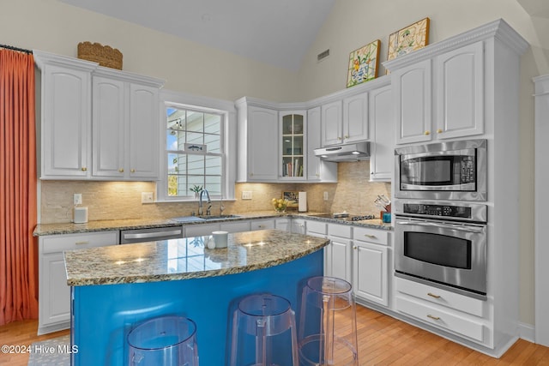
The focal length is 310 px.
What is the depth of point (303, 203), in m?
4.656
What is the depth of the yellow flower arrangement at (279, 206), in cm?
459.8
